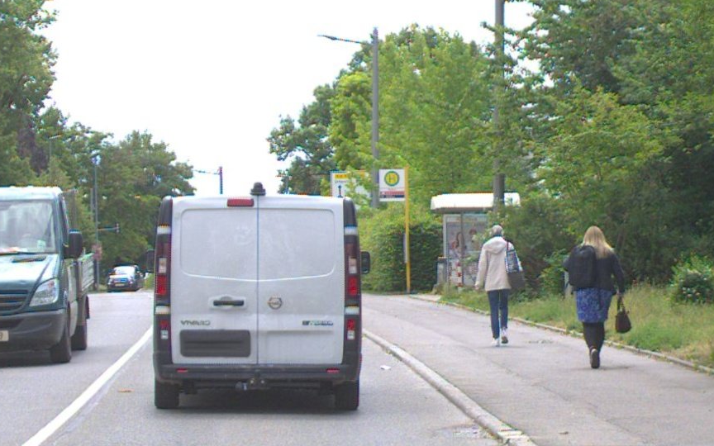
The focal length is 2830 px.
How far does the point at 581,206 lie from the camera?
53235 millimetres

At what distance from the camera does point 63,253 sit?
1422 inches

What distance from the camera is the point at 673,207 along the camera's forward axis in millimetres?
58550

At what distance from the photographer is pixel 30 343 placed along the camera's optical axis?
117 feet

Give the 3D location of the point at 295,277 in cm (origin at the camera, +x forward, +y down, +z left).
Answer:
(2418, 46, 52)

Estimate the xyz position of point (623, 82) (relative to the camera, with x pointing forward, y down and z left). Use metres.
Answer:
(60.23, -2.98, -5.66)

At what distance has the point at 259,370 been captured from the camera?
24150 millimetres

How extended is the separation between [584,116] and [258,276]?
2999 cm

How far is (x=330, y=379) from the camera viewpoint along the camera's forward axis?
2408 cm

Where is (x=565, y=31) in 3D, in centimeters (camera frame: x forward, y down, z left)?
(6760, -453, -497)

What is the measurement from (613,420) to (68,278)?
45.2 feet

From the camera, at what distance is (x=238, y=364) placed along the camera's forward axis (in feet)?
79.3

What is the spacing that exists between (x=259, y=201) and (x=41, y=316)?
11660 mm

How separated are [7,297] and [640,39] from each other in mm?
27101

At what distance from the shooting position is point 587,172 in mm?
53217

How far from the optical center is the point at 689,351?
114 ft
